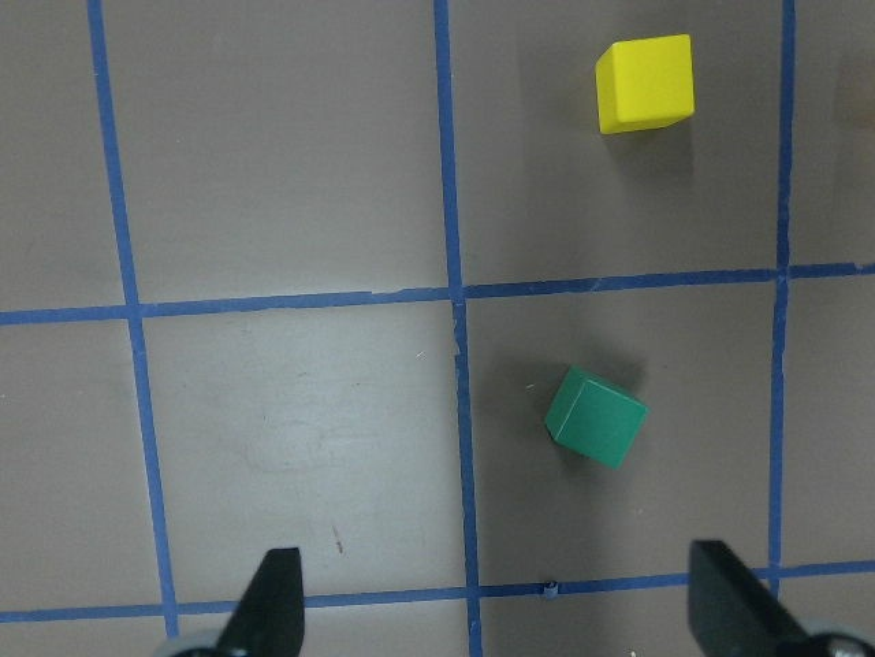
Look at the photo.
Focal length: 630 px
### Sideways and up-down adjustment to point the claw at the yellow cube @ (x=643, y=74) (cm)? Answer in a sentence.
The lateral and vertical move bringing the gripper in line with the yellow cube @ (x=643, y=74) is 11.7 cm right and 19.4 cm up.

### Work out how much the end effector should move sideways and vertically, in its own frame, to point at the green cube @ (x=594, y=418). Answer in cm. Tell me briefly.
Go 9.2 cm right and 3.1 cm down.

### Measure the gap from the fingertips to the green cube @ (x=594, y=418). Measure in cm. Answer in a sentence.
The green cube @ (x=594, y=418) is located 28.8 cm from the end effector's fingertips.

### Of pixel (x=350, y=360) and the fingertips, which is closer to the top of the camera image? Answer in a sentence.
Pixel (x=350, y=360) is closer to the top edge than the fingertips.

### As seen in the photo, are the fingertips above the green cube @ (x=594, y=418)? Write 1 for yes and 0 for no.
0.

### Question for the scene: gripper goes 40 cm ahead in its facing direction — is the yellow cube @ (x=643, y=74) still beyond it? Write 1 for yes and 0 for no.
0

